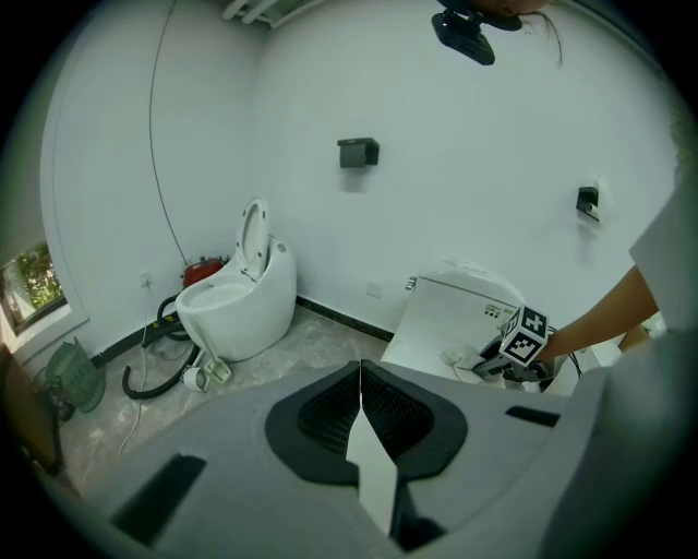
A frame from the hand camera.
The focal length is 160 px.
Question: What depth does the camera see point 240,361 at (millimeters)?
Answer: Close to 766 millimeters.

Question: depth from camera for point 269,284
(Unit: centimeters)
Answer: 74.2 centimeters from the camera.

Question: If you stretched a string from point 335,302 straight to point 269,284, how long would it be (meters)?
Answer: Roughly 0.497 meters in a straight line.

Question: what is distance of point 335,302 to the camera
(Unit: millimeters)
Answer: Estimated at 1131 millimeters.

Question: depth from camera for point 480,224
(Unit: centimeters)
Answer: Roughly 58.9 centimeters from the viewpoint.

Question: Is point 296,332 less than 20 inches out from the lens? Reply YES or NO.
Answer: NO

